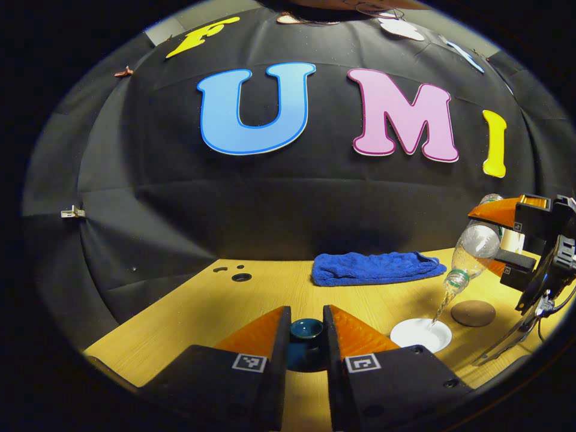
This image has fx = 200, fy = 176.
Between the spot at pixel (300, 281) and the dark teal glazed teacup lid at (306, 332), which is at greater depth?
The spot at pixel (300, 281) is the farther one.
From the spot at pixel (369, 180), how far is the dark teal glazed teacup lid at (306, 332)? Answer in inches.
I get 18.2 inches.
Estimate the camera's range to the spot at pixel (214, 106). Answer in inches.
16.1 inches, roughly.
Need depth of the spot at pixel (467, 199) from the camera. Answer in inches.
Looks like 17.4 inches.
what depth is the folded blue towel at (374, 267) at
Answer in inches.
18.7 inches or so.
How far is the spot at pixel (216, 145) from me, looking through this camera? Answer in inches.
The camera is 17.5 inches from the spot at pixel (216, 145).
